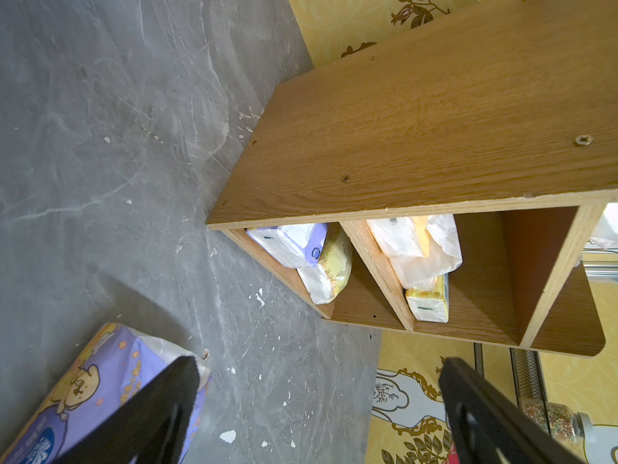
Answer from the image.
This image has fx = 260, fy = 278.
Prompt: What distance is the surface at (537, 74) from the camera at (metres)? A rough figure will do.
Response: About 0.19 metres from the camera.

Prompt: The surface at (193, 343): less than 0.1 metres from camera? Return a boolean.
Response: False

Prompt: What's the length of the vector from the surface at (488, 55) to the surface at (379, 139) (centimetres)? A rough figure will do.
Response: Estimated: 12 centimetres.

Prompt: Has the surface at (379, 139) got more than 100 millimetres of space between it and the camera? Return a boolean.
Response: True

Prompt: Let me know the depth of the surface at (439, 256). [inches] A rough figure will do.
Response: I'd estimate 10 inches.

